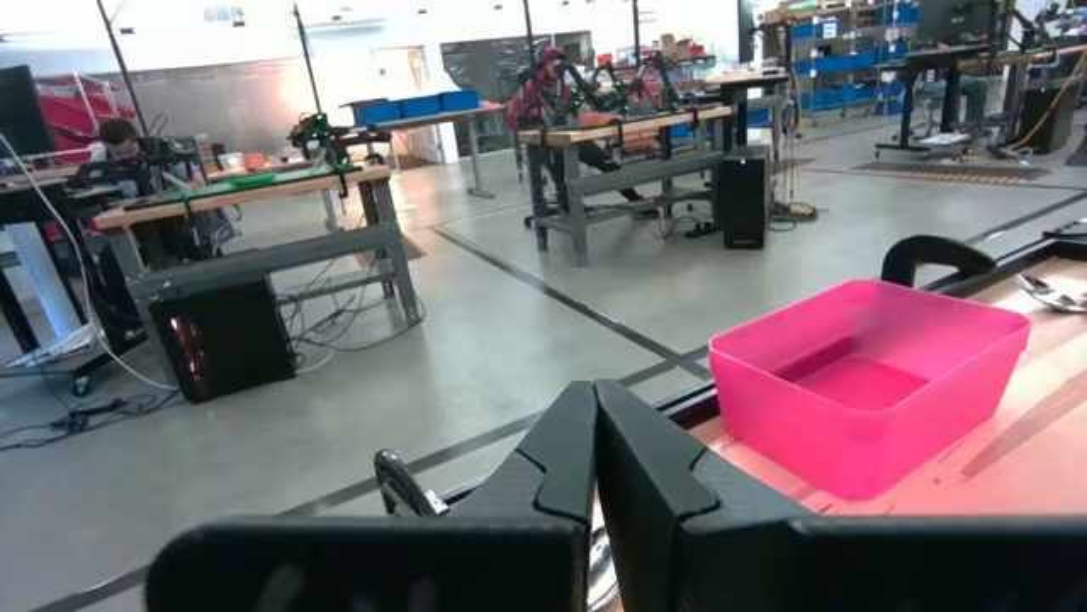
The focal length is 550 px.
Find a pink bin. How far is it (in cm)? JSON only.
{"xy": [861, 376], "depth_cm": 43.6}
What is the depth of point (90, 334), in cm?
293.2
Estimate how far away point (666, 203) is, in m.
4.070
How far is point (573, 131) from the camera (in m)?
3.213
